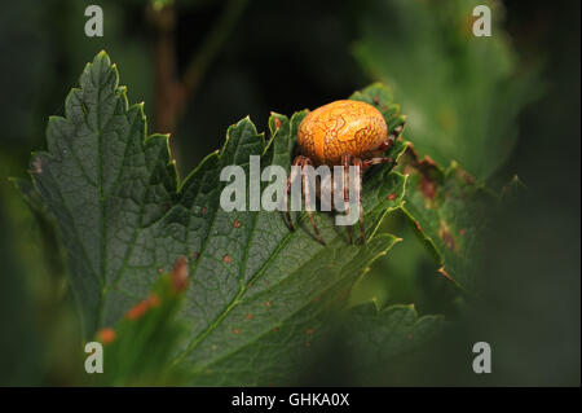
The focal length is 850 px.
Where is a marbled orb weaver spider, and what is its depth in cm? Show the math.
Pixel: (342, 146)
Edge pixels: (292, 229), (366, 104)
Span in pixels = √((366 − 292)² + (229 − 104)²) = 145 px
Real span ≈ 1.9 cm
Distance from the camera = focal length × real span / span in pixels = 850 × 1.9 / 145 = 11.1 cm
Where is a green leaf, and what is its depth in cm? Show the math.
Pixel: (192, 223)
Edge pixels: (36, 153), (336, 301)
Span in pixels = √((336 − 36)² + (301 − 153)²) = 335 px
Real span ≈ 3.8 cm
Distance from the camera = focal length × real span / span in pixels = 850 × 3.8 / 335 = 9.6 cm
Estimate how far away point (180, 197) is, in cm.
9.8
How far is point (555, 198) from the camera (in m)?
0.095
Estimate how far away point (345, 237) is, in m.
0.098
